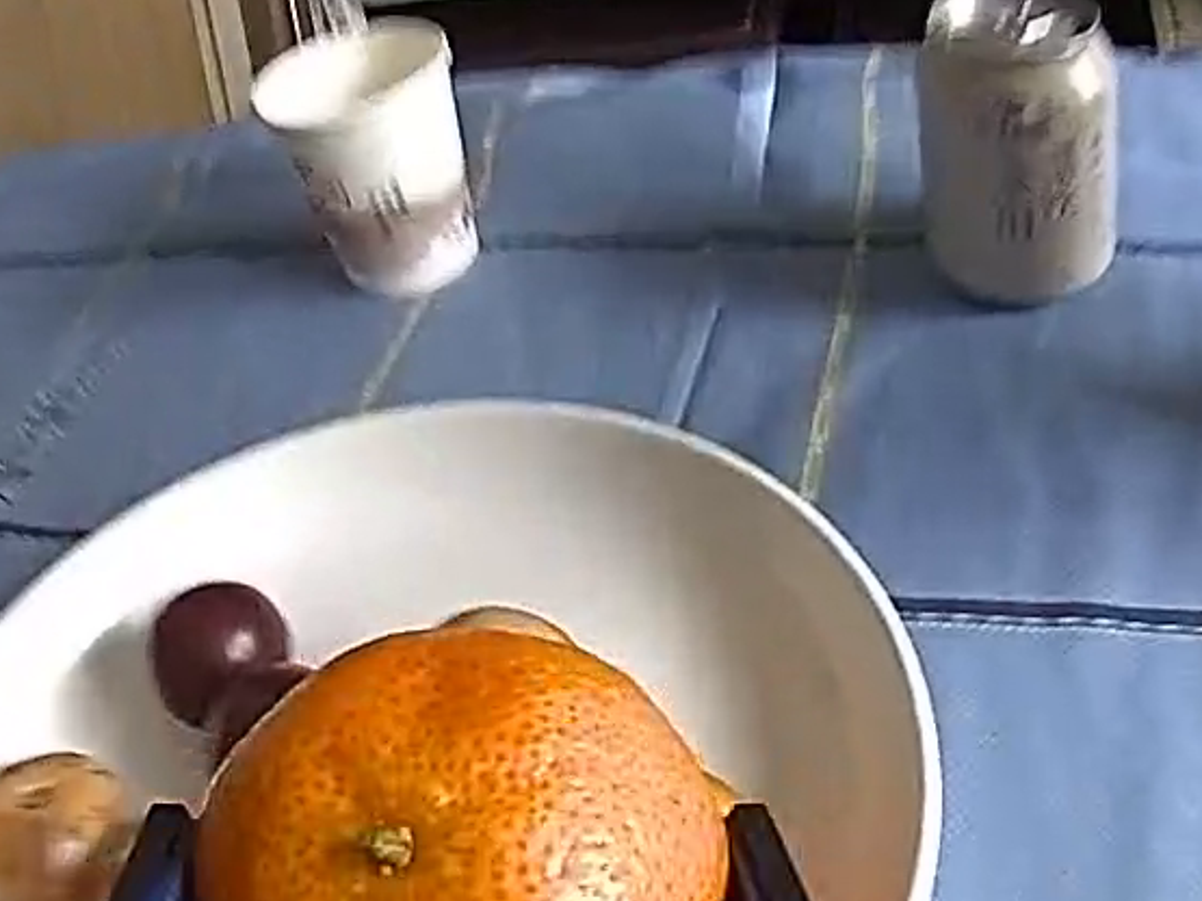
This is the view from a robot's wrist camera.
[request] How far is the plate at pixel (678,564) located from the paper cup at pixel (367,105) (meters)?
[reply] 0.200 meters
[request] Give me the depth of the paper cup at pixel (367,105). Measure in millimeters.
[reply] 440 millimeters
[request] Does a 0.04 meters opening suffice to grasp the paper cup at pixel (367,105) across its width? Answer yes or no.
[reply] no
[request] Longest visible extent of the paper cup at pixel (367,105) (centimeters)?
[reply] 10.3 centimeters
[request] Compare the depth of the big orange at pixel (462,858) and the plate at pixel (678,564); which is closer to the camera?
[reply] the big orange
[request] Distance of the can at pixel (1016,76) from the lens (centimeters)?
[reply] 35.2 centimeters
